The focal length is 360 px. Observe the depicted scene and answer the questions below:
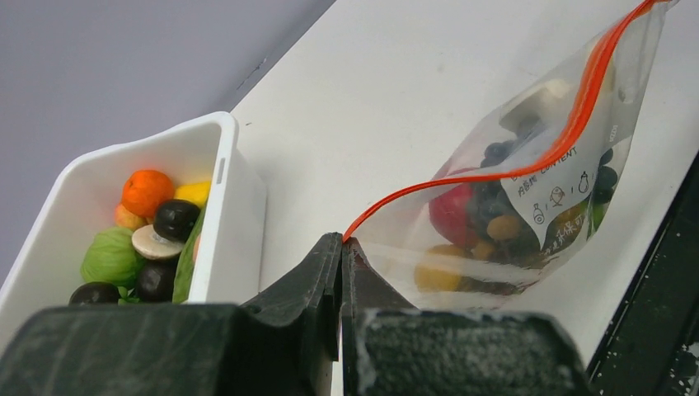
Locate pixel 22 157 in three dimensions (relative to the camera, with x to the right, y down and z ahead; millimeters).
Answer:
(-525, -70, 560)

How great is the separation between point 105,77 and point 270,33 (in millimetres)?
334

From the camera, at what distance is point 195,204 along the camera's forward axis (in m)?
0.54

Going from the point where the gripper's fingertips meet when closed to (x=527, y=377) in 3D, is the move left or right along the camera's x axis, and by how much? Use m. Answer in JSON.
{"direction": "right", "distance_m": 0.019}

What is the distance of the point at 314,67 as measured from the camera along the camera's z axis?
701mm

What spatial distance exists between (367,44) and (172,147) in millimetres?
401

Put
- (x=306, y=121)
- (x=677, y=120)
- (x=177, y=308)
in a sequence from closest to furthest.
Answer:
(x=177, y=308), (x=677, y=120), (x=306, y=121)

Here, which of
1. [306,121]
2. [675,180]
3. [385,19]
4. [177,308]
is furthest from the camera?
[385,19]

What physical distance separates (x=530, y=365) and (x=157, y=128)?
78.0cm

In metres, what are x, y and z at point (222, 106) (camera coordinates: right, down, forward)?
(-0.272, -0.197, 0.738)

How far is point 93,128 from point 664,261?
825 mm

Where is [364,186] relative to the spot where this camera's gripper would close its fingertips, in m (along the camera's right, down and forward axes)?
(0.020, -0.040, 0.371)

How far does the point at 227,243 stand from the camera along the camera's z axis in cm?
41.4

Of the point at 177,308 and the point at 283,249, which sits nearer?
the point at 177,308

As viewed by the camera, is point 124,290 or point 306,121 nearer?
point 124,290

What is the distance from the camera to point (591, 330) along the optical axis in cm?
34.7

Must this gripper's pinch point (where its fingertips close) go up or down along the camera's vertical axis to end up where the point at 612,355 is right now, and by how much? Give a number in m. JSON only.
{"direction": "down", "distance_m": 0.128}

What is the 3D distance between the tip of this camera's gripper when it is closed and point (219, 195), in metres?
0.29

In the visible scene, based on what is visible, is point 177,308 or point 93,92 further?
point 93,92

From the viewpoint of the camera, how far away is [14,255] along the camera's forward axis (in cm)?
60.0

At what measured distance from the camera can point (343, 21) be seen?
74.8 cm

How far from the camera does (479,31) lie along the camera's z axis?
60.1 centimetres

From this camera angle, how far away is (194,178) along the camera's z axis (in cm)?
56.9

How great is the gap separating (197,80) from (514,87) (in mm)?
578

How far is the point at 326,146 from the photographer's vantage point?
1.919 feet

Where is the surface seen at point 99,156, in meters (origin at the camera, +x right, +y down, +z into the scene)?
(-0.384, -0.069, 0.532)

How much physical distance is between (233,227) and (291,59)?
1.460 ft
